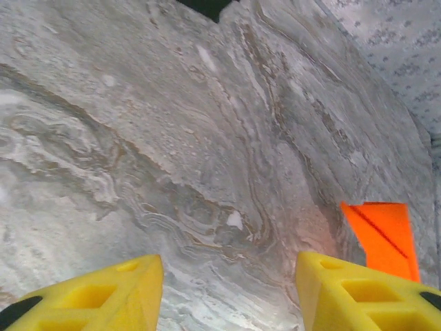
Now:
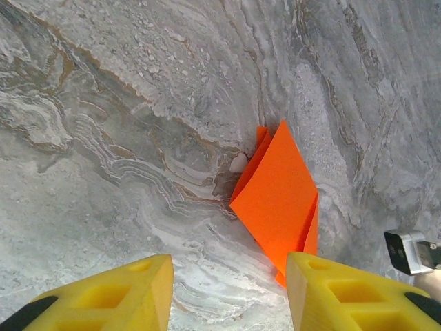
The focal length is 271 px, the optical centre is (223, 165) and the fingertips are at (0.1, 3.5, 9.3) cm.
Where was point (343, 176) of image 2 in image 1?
[326, 231]
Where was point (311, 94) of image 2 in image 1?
[290, 165]
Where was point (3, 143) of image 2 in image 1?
[79, 200]
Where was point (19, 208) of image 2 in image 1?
[83, 244]
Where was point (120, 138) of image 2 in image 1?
[149, 198]
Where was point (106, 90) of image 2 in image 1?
[142, 167]
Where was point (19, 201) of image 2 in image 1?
[83, 239]
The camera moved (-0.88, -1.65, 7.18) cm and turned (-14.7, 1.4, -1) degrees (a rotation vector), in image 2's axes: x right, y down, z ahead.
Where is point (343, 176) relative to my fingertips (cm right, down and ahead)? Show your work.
Match in image 1: (326, 231)
Lens distortion: small
Without the rotation = (326, 231) rotated by (14.7, -1.4, 1) degrees = (315, 162)
Parallax in x = 315 - 343 = -28 px
Pixels from centre = 315 - 223 = 92 px
Depth = (focal length * move right - pixels from centre * move ahead) / parallax = (271 * (-0.88) - 92 * 7.18) / (-28) = (-238.48 - 660.56) / (-28) = -899.04 / (-28) = 32.1 cm
Right of the camera = (x - centre x) * depth / focal length = (343 - 223) * 32.1 / 271 = 14.2 cm
Down from the camera = (y - centre y) * depth / focal length = (176 - 165) * 32.1 / 271 = 1.3 cm
From the fingertips = (right, down, depth) - fingertips = (14.2, 1.3, 32.1) - (0.1, 3.5, 9.3) = (14.1, -2.2, 22.8) cm
If I closed now, would that point be between the fingertips? no
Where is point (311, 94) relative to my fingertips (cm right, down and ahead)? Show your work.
Match in image 1: (290, 165)
Lens distortion: small
Without the rotation = (290, 165) rotated by (14.7, -1.4, 1) degrees = (286, 95)
Parallax in x = 286 - 311 = -25 px
Pixels from centre = 286 - 223 = 63 px
Depth = (focal length * move right - pixels from centre * move ahead) / parallax = (271 * (-0.88) - 63 * 7.18) / (-25) = (-238.48 - 452.34) / (-25) = -690.82 / (-25) = 27.6 cm
Right of the camera = (x - centre x) * depth / focal length = (311 - 223) * 27.6 / 271 = 9.0 cm
Down from the camera = (y - centre y) * depth / focal length = (94 - 165) * 27.6 / 271 = -7.2 cm
From the fingertips = (right, down, depth) - fingertips = (9.0, -7.2, 27.6) - (0.1, 3.5, 9.3) = (8.9, -10.7, 18.3) cm
If I closed now, would that point be between the fingertips? no
